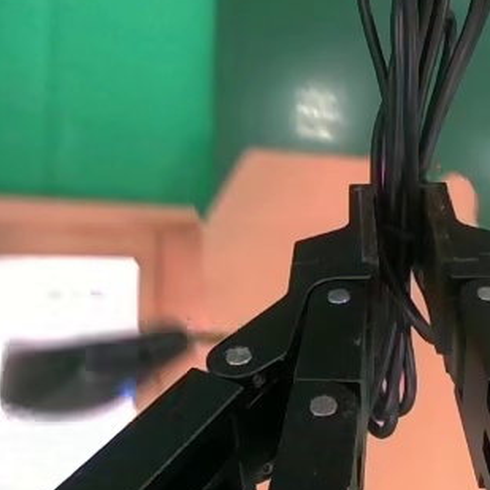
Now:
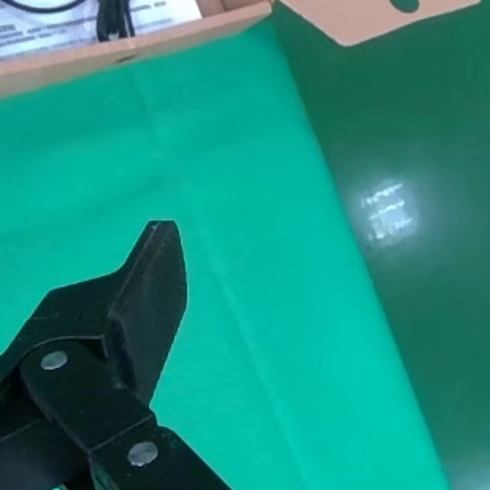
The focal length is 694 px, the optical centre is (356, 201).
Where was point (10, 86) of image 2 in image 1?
out of view
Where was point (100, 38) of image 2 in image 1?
out of view
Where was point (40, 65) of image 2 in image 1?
out of view
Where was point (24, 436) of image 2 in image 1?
on the gripper
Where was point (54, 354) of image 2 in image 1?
on the gripper
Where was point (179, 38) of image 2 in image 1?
out of view
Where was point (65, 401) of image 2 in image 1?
on the gripper
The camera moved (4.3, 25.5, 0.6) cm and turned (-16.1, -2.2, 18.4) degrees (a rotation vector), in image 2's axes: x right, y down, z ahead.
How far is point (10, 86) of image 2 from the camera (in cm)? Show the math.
Same point in image 1: out of view, so can't triangulate
Estimated depth ≈ 34.9 cm
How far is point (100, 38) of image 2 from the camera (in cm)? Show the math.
Same point in image 1: out of view, so can't triangulate
Estimated depth ≈ 39.6 cm
